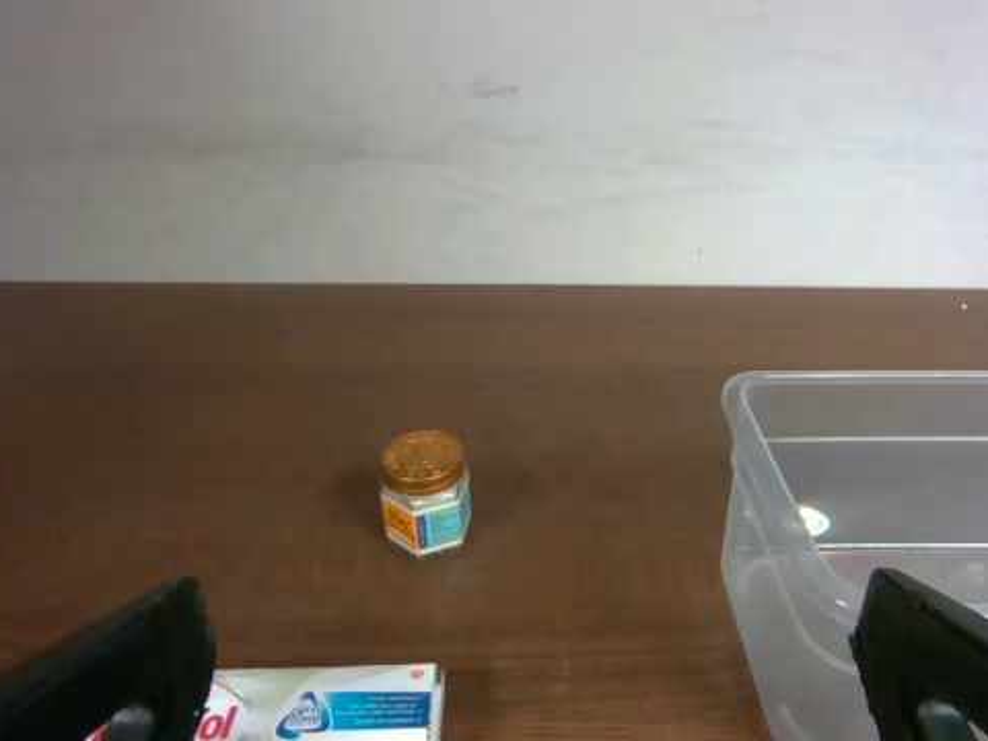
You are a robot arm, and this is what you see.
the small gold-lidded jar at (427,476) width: 0.04 metres
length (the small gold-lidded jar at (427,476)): 0.06 metres
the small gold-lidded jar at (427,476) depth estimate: 0.32 metres
